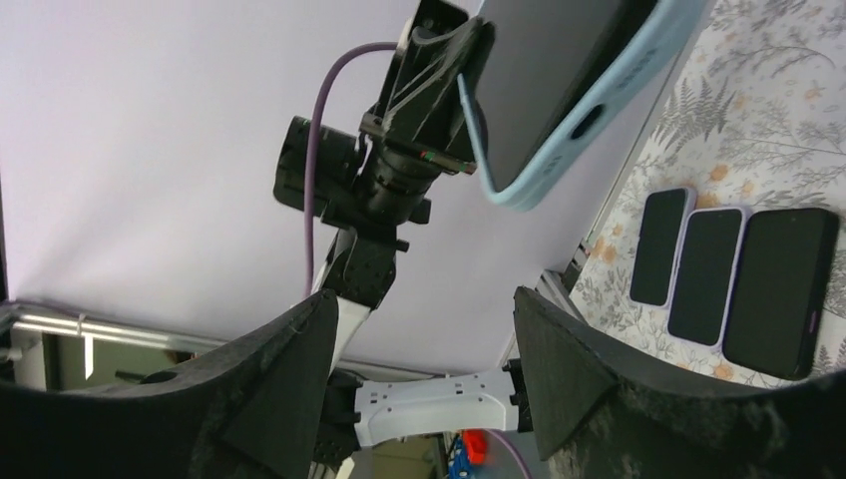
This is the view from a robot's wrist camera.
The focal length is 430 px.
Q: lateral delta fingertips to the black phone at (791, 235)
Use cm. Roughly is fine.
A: 33 centimeters to the right.
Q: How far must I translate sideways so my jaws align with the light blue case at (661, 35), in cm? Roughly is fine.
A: 5 centimeters to the right.
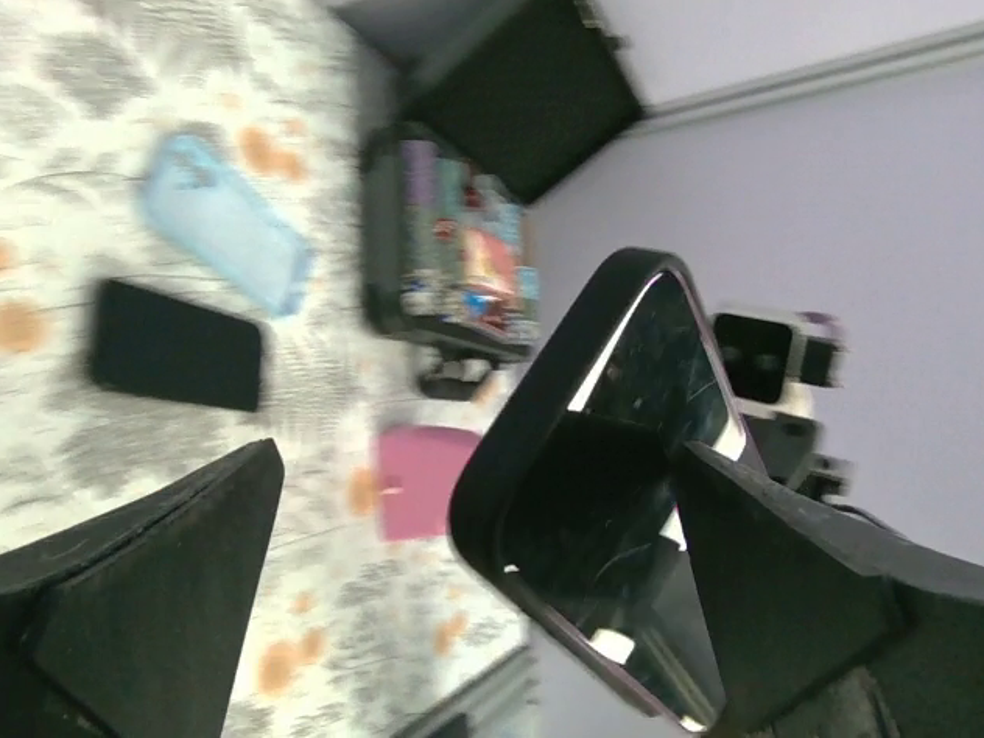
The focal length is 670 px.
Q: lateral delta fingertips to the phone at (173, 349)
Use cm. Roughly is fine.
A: 21 centimeters to the left.
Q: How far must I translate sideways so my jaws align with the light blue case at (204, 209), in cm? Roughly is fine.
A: 20 centimeters to the left.
